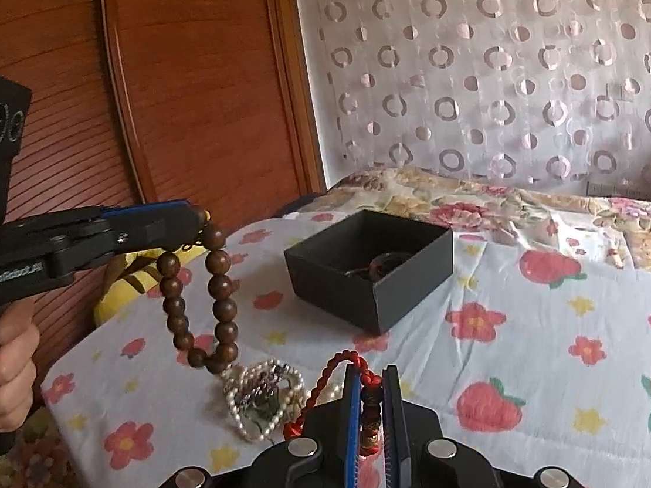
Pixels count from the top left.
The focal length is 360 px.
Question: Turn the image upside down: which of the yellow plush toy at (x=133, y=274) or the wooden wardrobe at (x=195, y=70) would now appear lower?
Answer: the wooden wardrobe

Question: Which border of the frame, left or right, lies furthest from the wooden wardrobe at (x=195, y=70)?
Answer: right

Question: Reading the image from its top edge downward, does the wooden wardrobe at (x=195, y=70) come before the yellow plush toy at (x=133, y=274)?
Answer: yes

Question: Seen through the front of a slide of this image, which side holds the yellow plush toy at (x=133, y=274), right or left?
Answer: left

